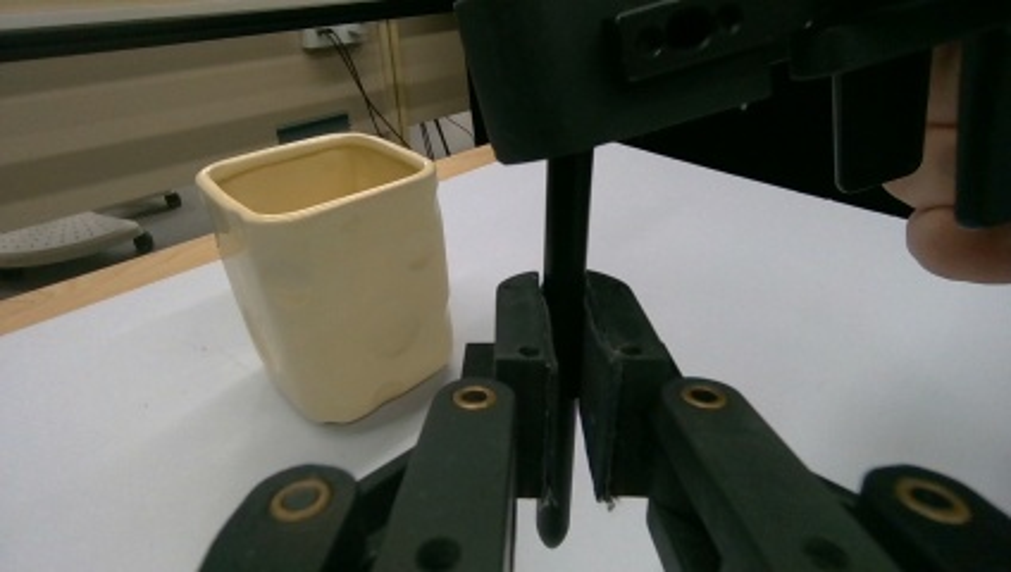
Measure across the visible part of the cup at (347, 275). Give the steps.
Physical span ≈ 13.0 cm
Opposite edges: (304, 139), (388, 400)
Span in pixels = √((388 − 304)² + (400 − 139)²) = 274 px
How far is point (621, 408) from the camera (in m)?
0.076
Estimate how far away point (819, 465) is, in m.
0.219
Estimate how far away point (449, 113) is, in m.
1.678
